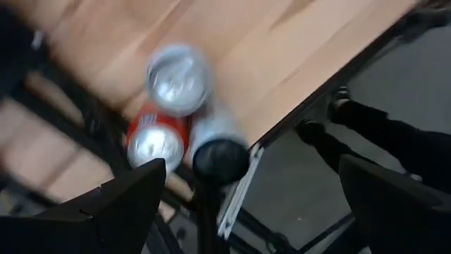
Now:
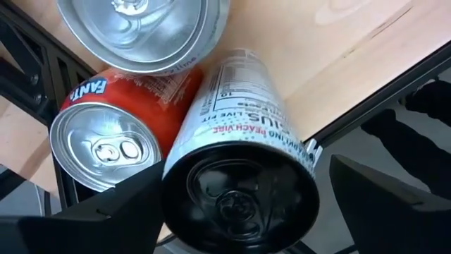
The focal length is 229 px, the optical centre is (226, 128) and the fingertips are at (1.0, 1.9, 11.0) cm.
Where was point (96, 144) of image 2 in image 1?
[149, 146]
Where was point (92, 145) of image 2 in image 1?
[148, 146]
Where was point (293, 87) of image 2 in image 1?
[243, 110]
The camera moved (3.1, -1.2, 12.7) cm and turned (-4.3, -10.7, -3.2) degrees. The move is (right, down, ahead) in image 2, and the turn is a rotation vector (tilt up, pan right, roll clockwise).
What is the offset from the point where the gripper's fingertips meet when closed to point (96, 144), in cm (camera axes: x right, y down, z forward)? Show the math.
In image 1: (149, 146)
Lens distortion: small
With the camera's turn undone = (149, 146) rotated by (4.3, 10.7, 3.2) degrees = (194, 125)
Shift in x = 194 - 96 = 98 px
Pixels from centre = 194 - 226 = -32 px
Depth = (focal length × move right - pixels from centre × move ahead) / shift = (229 × 3.1 - (-32) × 12.7) / 98 = (709.9 - (-406.4)) / 98 = 1116.3 / 98 = 11.4 cm
Right of the camera = (x - centre x) × depth / focal length = (96 - 226) × 11.4 / 229 = -6.5 cm
Down from the camera = (y - centre y) × depth / focal length = (144 - 128) × 11.4 / 229 = 0.8 cm
Offset = (right, down, depth) - fingertips = (-6.5, 0.8, 11.4) - (1.0, 1.9, 11.0) = (-7.5, -1.1, 0.4) cm
Would the fingertips close on that exact spot? no
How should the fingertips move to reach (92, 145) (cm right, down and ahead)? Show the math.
In image 1: (148, 146)
Lens distortion: small
With the camera's turn undone = (148, 146) rotated by (4.3, 10.7, 3.2) degrees = (193, 125)
Shift in x = 193 - 92 = 101 px
Pixels from centre = 193 - 226 = -33 px
Depth = (focal length × move right - pixels from centre × move ahead) / shift = (229 × 3.1 - (-33) × 12.7) / 101 = (709.9 - (-419.1)) / 101 = 1129 / 101 = 11.2 cm
Right of the camera = (x - centre x) × depth / focal length = (92 - 226) × 11.2 / 229 = -6.6 cm
Down from the camera = (y - centre y) × depth / focal length = (145 - 128) × 11.2 / 229 = 0.8 cm
Offset = (right, down, depth) - fingertips = (-6.6, 0.8, 11.2) - (1.0, 1.9, 11.0) = (-7.6, -1.1, 0.2) cm
Would the fingertips close on that exact spot? no
